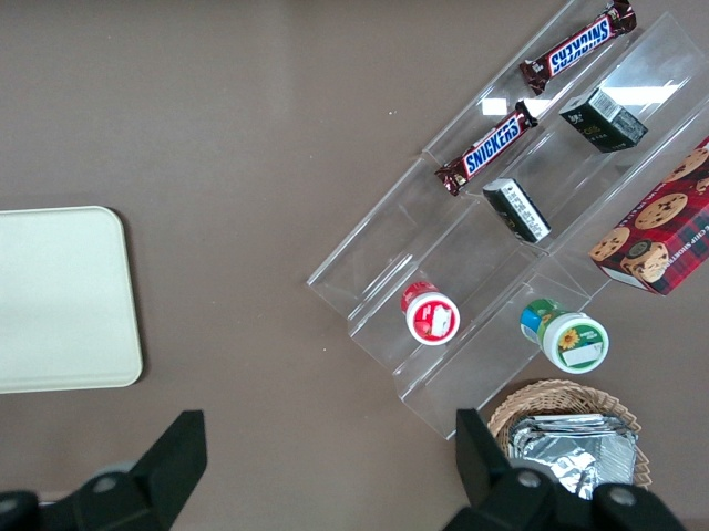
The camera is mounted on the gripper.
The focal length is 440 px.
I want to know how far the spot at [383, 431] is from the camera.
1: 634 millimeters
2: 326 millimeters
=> 1
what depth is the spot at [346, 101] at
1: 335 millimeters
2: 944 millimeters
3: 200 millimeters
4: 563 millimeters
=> 4
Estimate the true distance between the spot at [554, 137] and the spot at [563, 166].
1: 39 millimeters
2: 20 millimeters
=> 1
